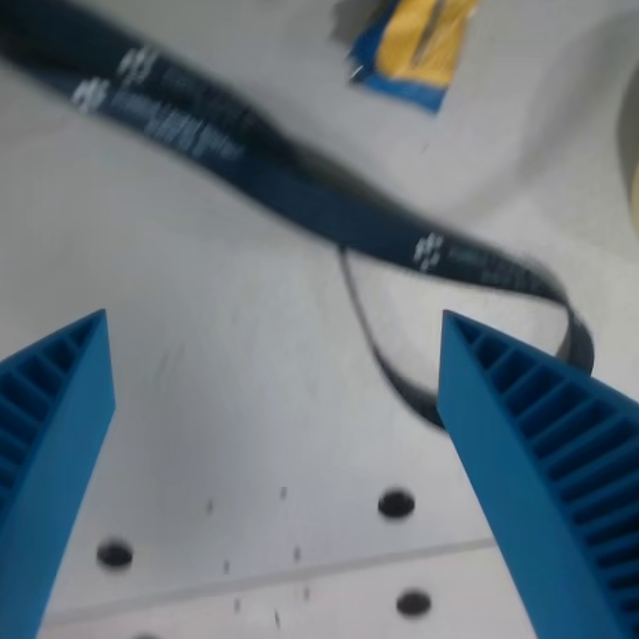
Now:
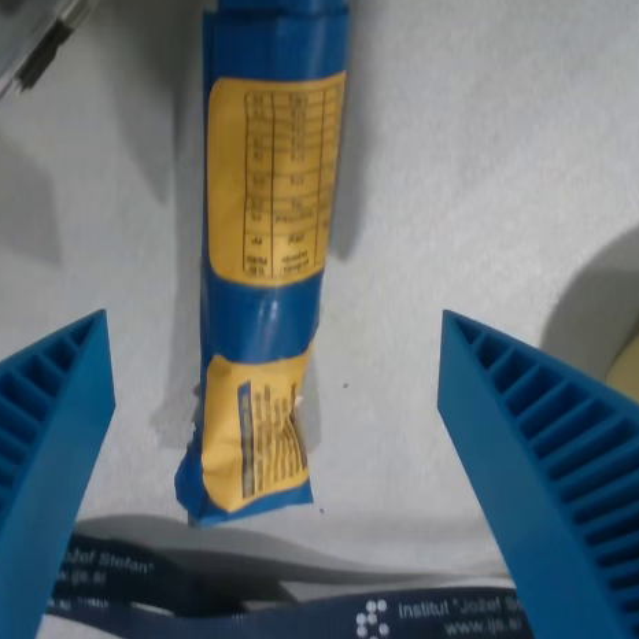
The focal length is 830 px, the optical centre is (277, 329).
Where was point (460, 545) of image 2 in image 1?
[510, 221]
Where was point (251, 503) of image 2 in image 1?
[407, 80]
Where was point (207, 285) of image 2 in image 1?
out of view
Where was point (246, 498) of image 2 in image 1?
[408, 69]
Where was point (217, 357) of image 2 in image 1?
out of view
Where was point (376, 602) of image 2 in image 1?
[436, 237]
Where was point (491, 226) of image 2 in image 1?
out of view
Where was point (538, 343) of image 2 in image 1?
out of view
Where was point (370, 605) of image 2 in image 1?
[431, 237]
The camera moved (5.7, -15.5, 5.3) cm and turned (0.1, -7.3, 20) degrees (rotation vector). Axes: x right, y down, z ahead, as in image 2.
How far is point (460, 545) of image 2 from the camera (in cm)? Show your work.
Match in image 1: (510, 221)
Lens distortion: small
With the camera's turn undone = (510, 221) rotated by (-0.1, 7.3, -20) degrees = (573, 123)
Shift in y = 123 − 545 = -422 px
Pixels from centre = 123 − 329 = -206 px
Depth = (focal length × move down − pixels from centre × move ahead) / shift = (830 × (-15.5) − (-206) × 5.3) / (-422) = (-12865 − (-1091.8)) / (-422) = -11773.2 / (-422) = 27.9 cm
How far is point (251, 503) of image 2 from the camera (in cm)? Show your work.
Match in image 1: (407, 80)
Lens distortion: small
With the camera's turn undone = (407, 80) rotated by (-0.1, 7.3, -20) degrees = (420, 28)
Shift in y = 28 − 503 = -475 px
Pixels from centre = 28 − 329 = -301 px
Depth = (focal length × move down − pixels from centre × move ahead) / shift = (830 × (-15.5) − (-301) × 5.3) / (-475) = (-12865 − (-1595.3)) / (-475) = -11269.7 / (-475) = 23.7 cm
